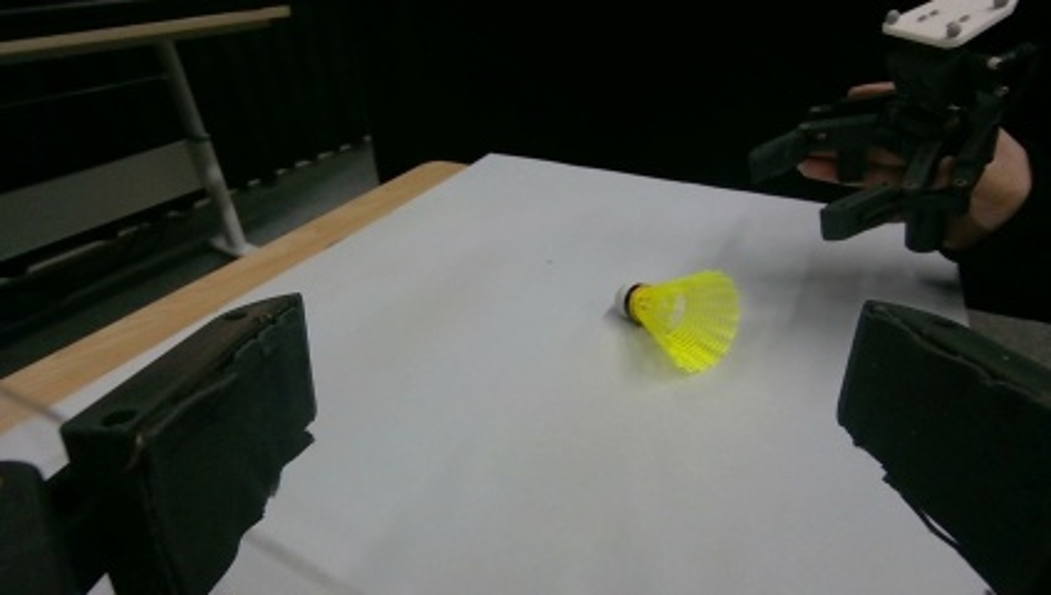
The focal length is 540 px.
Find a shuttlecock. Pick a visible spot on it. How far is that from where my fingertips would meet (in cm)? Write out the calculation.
Where the fingertips would meet: pixel (574, 328), depth ≈ 11.2 cm
Shuttlecock: pixel (687, 318), depth ≈ 35.7 cm
Forward = object depth − fingertip depth = 35.7 − 11.2 = 24.5 cm
Right of the fingertips ≈ 9.9 cm
Down from the fingertips ≈ 0.8 cm
Distance = √(forward² + right² + down²) = √(24.5² + 9.9² + 0.8²) = 26.4 cm
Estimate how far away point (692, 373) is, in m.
0.336
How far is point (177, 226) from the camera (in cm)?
207.6
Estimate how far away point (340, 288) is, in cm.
43.4
